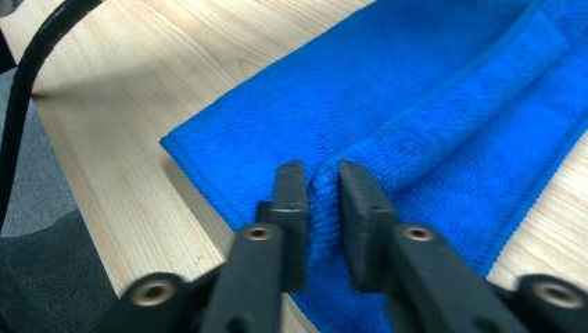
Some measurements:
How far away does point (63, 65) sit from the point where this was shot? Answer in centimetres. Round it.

23cm or so.

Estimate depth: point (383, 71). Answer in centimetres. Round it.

Point (383, 71) sits about 18cm away.

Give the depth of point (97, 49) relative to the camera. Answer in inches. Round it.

The depth is 9in.

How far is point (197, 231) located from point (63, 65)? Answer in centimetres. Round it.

Approximately 19cm.

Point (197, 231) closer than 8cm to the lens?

no

